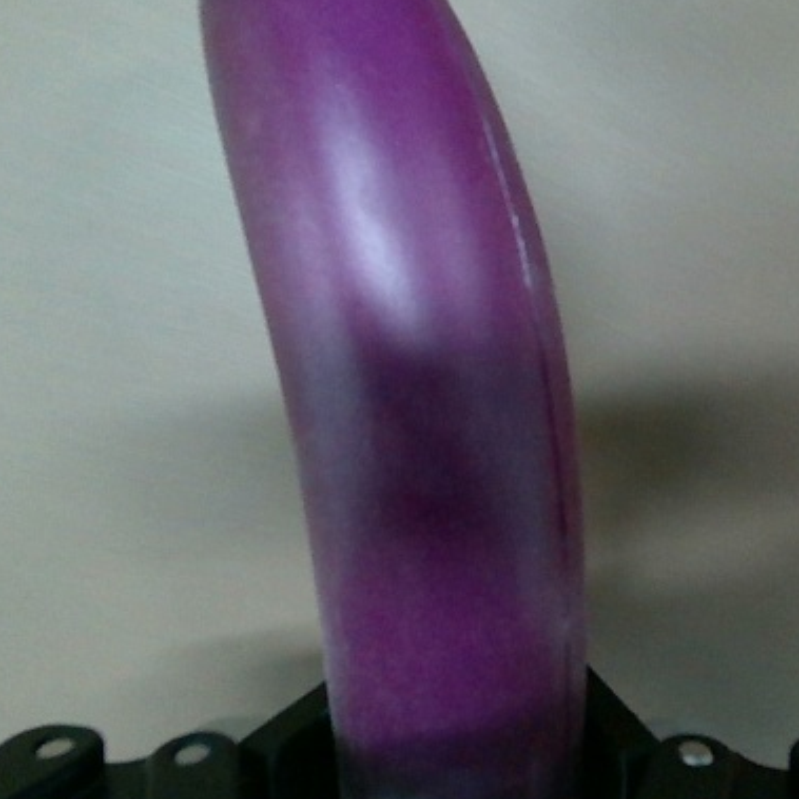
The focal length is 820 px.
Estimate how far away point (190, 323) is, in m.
0.169
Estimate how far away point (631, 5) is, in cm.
16.8
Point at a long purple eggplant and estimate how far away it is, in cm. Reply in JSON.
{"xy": [401, 273], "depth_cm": 8.0}
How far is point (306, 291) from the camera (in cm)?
8.3
